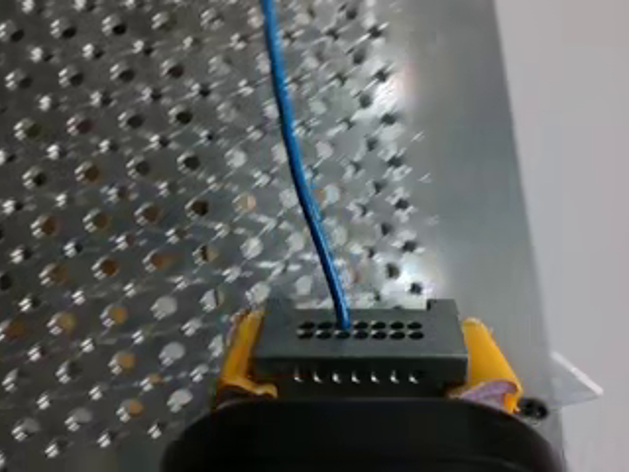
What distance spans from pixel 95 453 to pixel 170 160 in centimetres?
12.4

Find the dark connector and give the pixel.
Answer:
(362, 364)

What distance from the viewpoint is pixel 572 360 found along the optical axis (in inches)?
11.63

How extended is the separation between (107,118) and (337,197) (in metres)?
0.101

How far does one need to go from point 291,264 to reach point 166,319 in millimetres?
58

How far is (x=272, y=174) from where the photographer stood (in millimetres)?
262

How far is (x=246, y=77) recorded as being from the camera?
0.862 ft

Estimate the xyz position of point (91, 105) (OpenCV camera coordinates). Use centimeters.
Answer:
(-9.1, -5.4, 25.2)

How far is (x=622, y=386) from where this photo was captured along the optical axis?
11.74 inches

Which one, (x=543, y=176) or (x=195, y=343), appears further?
(x=543, y=176)

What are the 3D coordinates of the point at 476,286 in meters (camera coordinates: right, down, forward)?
(0.076, 0.024, 0.273)

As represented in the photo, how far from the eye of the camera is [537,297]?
27.7cm

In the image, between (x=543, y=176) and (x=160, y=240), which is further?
(x=543, y=176)

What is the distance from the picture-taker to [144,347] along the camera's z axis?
251 mm

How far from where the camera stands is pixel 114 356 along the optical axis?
0.249 meters

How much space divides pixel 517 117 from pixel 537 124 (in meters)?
0.011

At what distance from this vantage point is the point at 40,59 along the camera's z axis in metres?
0.251

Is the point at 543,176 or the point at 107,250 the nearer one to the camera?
the point at 107,250
